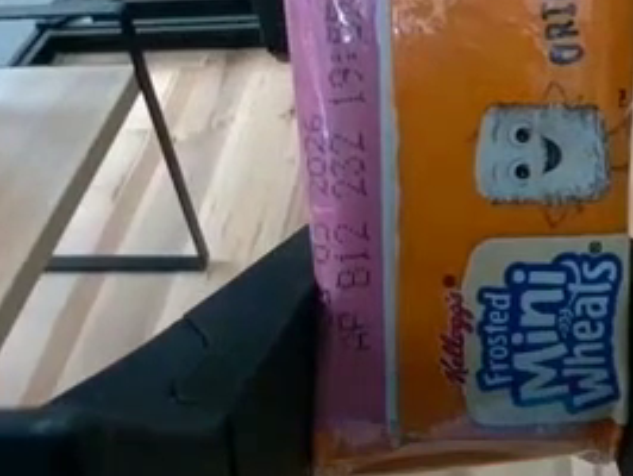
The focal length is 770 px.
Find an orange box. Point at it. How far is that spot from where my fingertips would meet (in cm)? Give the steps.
Where the fingertips would meet: pixel (466, 260), depth ≈ 11.0 cm
Orange box: pixel (467, 143), depth ≈ 8.2 cm
Forward = object depth − fingertip depth = 8.2 − 11.0 = -2.8 cm
Right of the fingertips ≈ -0.2 cm
Down from the fingertips ≈ -1.7 cm
Distance = √(forward² + right² + down²) = √((-2.8)² + (-0.2)² + (-1.7)²) = 3.3 cm
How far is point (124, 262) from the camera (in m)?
0.48
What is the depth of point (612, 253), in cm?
8.4
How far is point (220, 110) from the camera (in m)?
0.60
